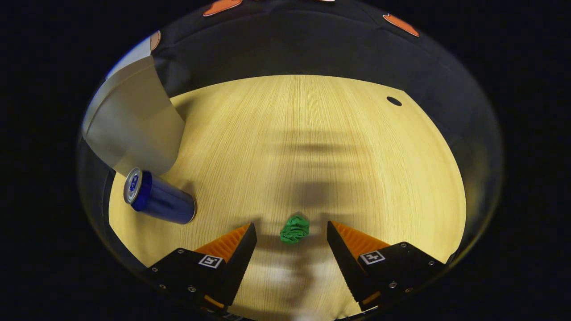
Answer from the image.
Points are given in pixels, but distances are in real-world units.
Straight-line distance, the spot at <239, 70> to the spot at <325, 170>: 61.0cm.
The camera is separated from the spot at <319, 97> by 36.2cm.
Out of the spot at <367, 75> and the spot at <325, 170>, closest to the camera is the spot at <325, 170>.
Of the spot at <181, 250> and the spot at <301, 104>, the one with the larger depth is the spot at <301, 104>.
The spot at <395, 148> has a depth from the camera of 24.7cm.
